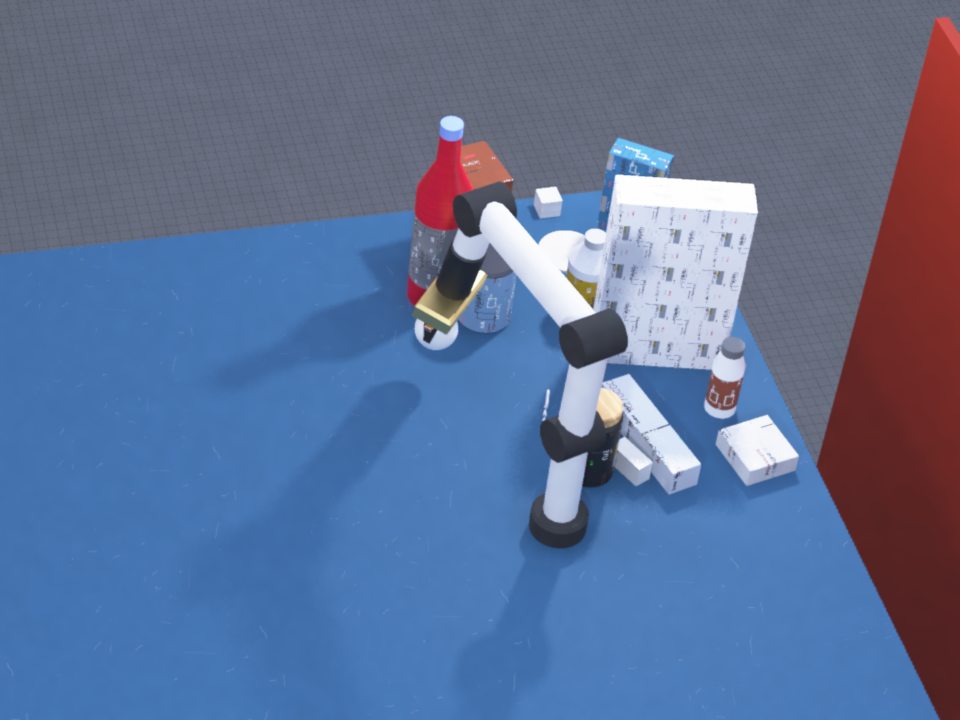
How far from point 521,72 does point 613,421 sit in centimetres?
225.3

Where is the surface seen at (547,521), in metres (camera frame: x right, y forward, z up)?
(0.084, 3.130, -0.201)

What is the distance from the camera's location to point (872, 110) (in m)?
5.308

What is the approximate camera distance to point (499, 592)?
3.085 m

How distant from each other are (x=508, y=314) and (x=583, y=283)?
11.1 centimetres

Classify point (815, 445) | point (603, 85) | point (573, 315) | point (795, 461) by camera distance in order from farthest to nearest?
1. point (603, 85)
2. point (815, 445)
3. point (795, 461)
4. point (573, 315)

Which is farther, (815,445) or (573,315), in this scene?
(815,445)

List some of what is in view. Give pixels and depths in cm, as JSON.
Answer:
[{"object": "bottle", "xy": [436, 210], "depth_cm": 331.0}]

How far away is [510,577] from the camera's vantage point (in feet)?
10.186

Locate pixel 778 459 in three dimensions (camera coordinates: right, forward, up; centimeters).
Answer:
(38.7, 325.3, -12.9)

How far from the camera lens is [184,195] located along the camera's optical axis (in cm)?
491.2

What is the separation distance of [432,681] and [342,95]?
7.884 ft

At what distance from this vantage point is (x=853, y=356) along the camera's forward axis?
404.4cm

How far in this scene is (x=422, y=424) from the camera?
328.1cm

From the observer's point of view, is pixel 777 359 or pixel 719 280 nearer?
pixel 719 280

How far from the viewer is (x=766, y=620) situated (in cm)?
309.2

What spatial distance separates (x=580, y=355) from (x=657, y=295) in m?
0.427

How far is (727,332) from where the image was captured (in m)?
3.356
